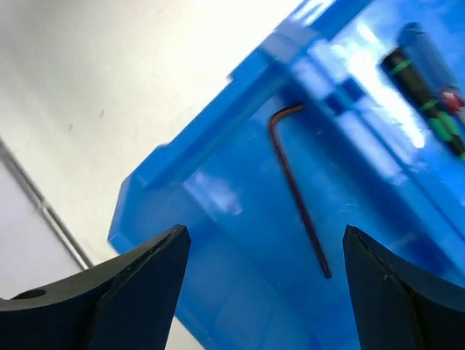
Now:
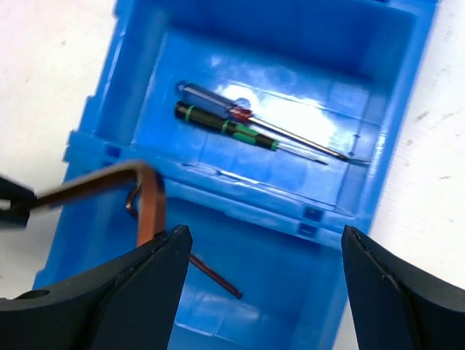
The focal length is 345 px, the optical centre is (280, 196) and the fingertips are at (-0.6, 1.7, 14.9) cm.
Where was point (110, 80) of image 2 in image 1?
out of view
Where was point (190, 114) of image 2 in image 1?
[401, 70]
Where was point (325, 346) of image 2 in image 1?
out of view
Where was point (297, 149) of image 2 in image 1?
out of view
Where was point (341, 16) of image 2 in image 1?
out of view
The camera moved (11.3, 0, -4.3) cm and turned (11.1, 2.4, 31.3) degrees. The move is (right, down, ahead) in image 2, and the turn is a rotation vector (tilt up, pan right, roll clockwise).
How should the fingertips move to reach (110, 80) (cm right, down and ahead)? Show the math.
Match in image 1: out of view, so can't triangulate
Depth ≈ 28.0 cm
Right of the camera = (x − centre x) × depth / focal length = (110 − 280) × 28.0 / 345 = -13.8 cm
Down from the camera = (y − centre y) × depth / focal length = (80 − 196) × 28.0 / 345 = -9.4 cm
From the fingertips = (right, down, depth) − fingertips = (-13.8, -9.4, 28.0) − (-0.6, 1.7, 14.9) = (-13.2, -11.1, 13.1) cm
Is that point where the fingertips would close? no
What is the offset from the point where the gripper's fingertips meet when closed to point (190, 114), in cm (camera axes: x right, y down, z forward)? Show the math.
Match in image 1: (401, 70)
Lens distortion: small
Corrected for the turn = (401, 70) rotated by (-11.1, -2.4, -31.3) degrees = (319, 103)
Parallax in x = 319 − 190 = 129 px
Pixels from centre = 319 − 280 = 39 px
Depth = (focal length × move right − pixels from centre × move ahead) / parallax = (345 × 11.3 − 39 × (-4.3)) / 129 = (3898.5 − (-167.7)) / 129 = 4066.2 / 129 = 31.5 cm
Right of the camera = (x − centre x) × depth / focal length = (190 − 280) × 31.5 / 345 = -8.2 cm
Down from the camera = (y − centre y) × depth / focal length = (114 − 196) × 31.5 / 345 = -7.5 cm
From the fingertips = (right, down, depth) − fingertips = (-8.2, -7.5, 31.5) − (-0.6, 1.7, 14.9) = (-7.6, -9.2, 16.6) cm
Is that point where the fingertips would close? no
